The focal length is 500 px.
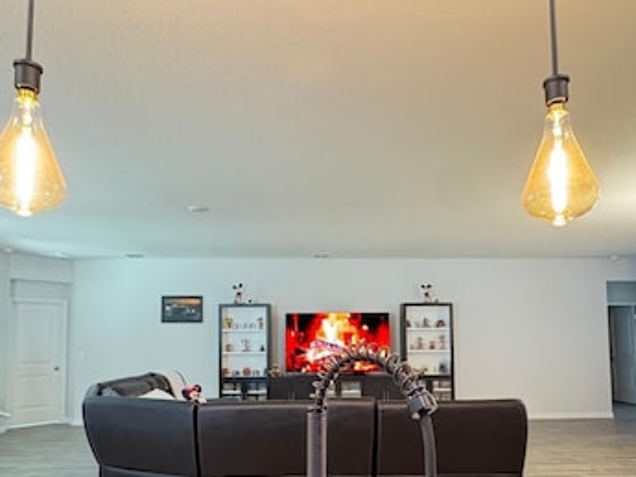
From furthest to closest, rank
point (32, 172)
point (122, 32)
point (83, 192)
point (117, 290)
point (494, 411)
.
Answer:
point (117, 290)
point (83, 192)
point (494, 411)
point (122, 32)
point (32, 172)

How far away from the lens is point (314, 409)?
0.72m

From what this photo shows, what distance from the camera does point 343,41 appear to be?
2.24 m

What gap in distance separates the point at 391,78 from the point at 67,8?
1382mm

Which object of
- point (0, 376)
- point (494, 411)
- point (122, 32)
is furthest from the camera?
point (0, 376)

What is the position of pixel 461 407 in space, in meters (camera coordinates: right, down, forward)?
(0.87, 1.04, 2.92)

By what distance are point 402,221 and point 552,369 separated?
4.16m

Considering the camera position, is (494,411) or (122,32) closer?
(122,32)

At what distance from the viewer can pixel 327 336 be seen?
24.4 ft

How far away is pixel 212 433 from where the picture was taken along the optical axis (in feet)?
9.71

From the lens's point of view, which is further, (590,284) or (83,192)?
(590,284)

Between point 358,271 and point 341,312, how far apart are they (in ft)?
2.26

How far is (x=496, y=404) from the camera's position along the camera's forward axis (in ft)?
9.73

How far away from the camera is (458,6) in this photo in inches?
79.7

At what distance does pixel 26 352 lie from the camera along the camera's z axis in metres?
7.00

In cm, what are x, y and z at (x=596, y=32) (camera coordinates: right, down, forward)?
(113, -82, 217)

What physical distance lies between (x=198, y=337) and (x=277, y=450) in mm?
4906

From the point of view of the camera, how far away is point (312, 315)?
754cm

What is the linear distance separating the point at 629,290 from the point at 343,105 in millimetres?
7942

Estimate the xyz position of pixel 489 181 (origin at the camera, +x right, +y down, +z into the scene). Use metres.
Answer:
(1.34, -0.42, 4.02)

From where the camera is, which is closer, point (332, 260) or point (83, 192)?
point (83, 192)

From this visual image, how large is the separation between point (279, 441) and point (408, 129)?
2.03m

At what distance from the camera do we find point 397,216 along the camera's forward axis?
16.7 feet
